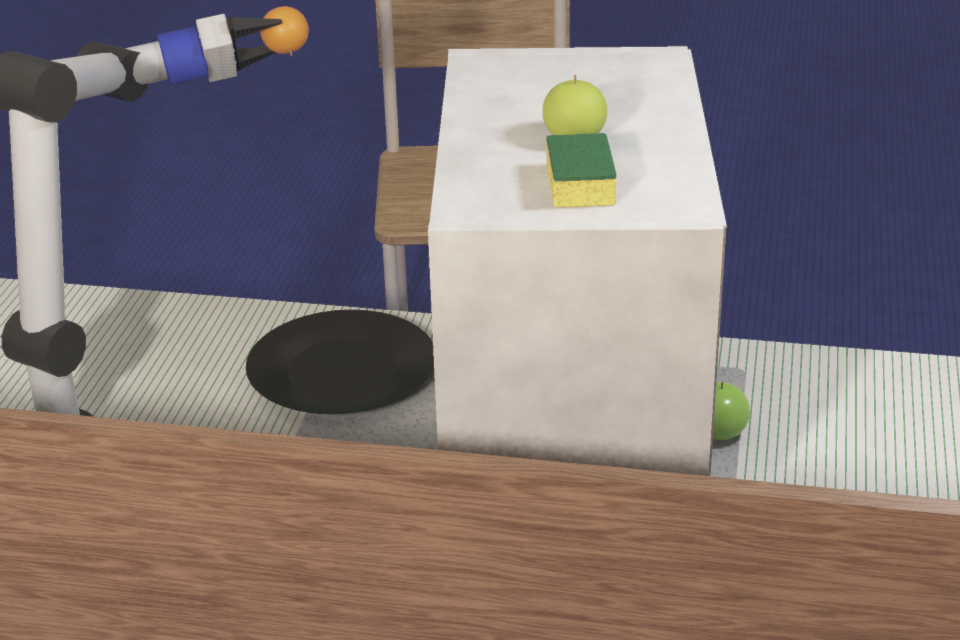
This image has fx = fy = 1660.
**what depth is pixel (955,306) at
Use m. Leave out the unit.**
4.01

**Estimate the distance between the camera and the sponge seen at (581,170). Use m. Leave out the unit.**
1.71

**So is pixel (616,215) further from the camera than 3.3m, would you say?**
Nope

**Which is farther out, pixel (377,3) or pixel (301,404)?**
pixel (377,3)

**How far apart are the plate seen at (340,361) and pixel (776,607) in real space, point to point (m)? Leave out the unit.**
0.97

